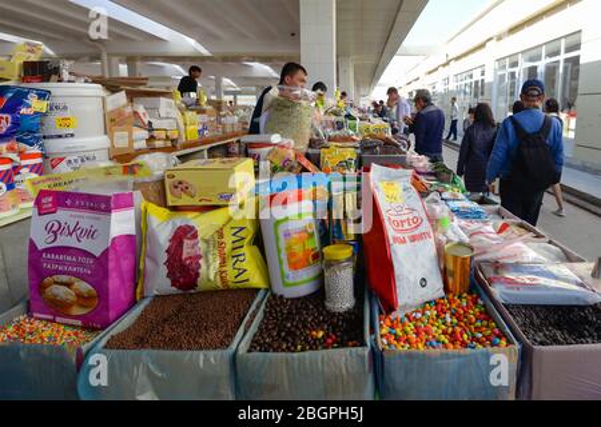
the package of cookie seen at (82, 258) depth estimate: 6 feet.
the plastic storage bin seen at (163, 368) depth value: 5 feet.
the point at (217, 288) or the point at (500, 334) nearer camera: The point at (500, 334).
